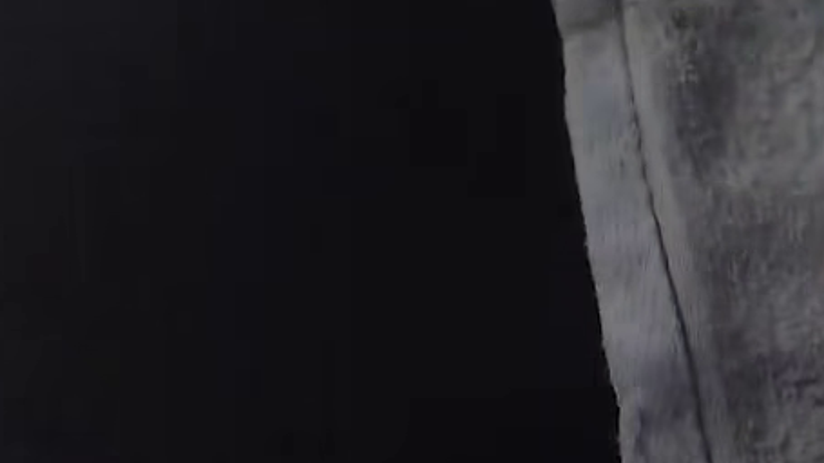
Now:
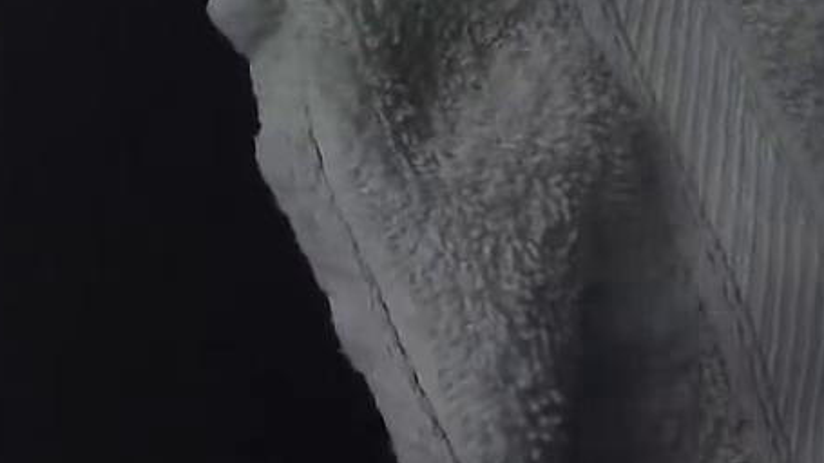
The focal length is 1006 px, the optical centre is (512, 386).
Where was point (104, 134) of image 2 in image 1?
[450, 204]
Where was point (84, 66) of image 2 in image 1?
[425, 134]
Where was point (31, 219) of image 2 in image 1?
[377, 274]
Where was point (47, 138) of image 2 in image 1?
[392, 198]
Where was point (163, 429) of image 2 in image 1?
out of view
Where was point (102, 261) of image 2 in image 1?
[452, 322]
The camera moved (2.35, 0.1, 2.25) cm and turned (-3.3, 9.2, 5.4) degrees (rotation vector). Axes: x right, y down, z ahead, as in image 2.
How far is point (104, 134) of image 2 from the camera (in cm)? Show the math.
Same point in image 1: (450, 204)
Lens distortion: too large to triangulate
Depth ≈ 14.0 cm
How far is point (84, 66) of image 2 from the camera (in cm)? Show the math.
Same point in image 1: (425, 134)
Lens distortion: too large to triangulate
Depth ≈ 14.3 cm
